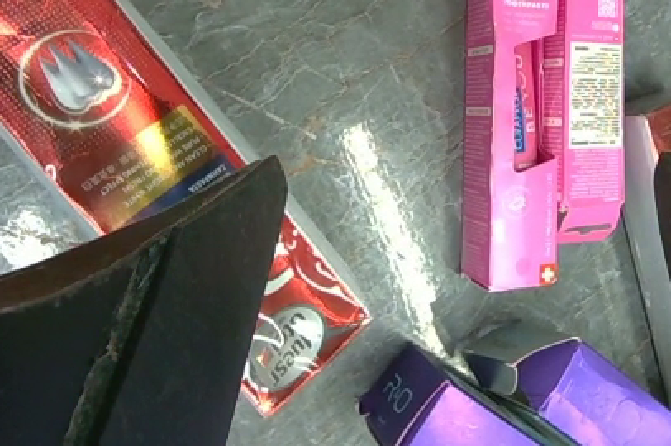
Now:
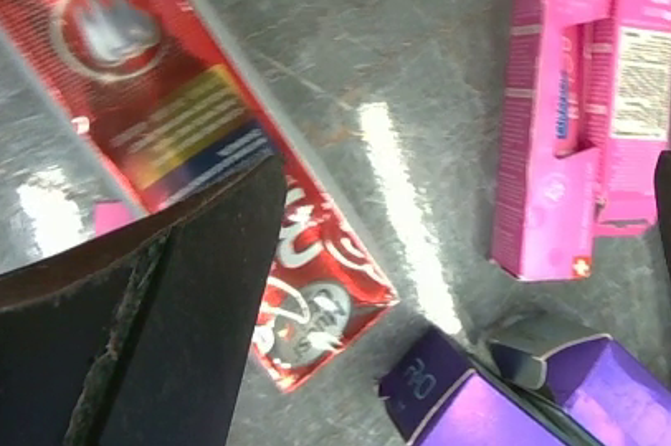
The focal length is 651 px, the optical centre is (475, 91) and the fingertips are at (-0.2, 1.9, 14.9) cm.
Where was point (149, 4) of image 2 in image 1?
[110, 52]
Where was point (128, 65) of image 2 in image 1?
[93, 112]
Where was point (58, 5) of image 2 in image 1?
[22, 60]
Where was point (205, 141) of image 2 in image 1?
[173, 179]
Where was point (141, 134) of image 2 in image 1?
[110, 177]
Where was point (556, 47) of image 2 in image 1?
[509, 65]
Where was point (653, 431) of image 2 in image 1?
[627, 428]
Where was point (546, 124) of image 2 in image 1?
[504, 140]
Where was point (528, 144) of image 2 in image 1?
[488, 160]
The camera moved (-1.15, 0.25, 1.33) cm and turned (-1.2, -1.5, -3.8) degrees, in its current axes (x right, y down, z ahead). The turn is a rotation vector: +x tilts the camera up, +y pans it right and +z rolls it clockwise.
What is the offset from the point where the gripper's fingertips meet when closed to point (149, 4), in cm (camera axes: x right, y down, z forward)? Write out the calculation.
Same point in image 1: (110, 52)
Lens distortion: small
With the camera's turn undone = (110, 52) rotated by (1.2, 1.5, 3.8) degrees = (135, 16)
Shift in x = 135 - 149 = -14 px
Pixels from centre = 135 - 475 = -340 px
Depth = (focal length * move right - pixels from centre * move ahead) / shift = (651 * (-1.15) - (-340) * 1.33) / (-14) = (-748.65 - (-452.2)) / (-14) = -296.45 / (-14) = 21.2 cm
Right of the camera = (x - centre x) * depth / focal length = (149 - 475) * 21.2 / 651 = -10.6 cm
Down from the camera = (y - centre y) * depth / focal length = (4 - 91) * 21.2 / 651 = -2.8 cm
From the fingertips = (right, down, depth) - fingertips = (-10.6, -2.8, 21.2) - (-0.2, 1.9, 14.9) = (-10.4, -4.7, 6.3) cm
Between the fingers? no
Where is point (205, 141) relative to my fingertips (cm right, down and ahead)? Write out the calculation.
Same point in image 1: (173, 179)
Lens distortion: small
With the camera's turn undone = (173, 179) rotated by (1.2, 1.5, 3.8) degrees = (189, 145)
Shift in x = 189 - 205 = -16 px
Pixels from centre = 189 - 475 = -286 px
Depth = (focal length * move right - pixels from centre * move ahead) / shift = (651 * (-1.15) - (-286) * 1.33) / (-16) = (-748.65 - (-380.38)) / (-16) = -368.27 / (-16) = 23.0 cm
Right of the camera = (x - centre x) * depth / focal length = (205 - 475) * 23.0 / 651 = -9.5 cm
Down from the camera = (y - centre y) * depth / focal length = (141 - 91) * 23.0 / 651 = 1.8 cm
From the fingertips = (right, down, depth) - fingertips = (-9.5, 1.8, 23.0) - (-0.2, 1.9, 14.9) = (-9.3, -0.1, 8.1) cm
Between the fingers? no
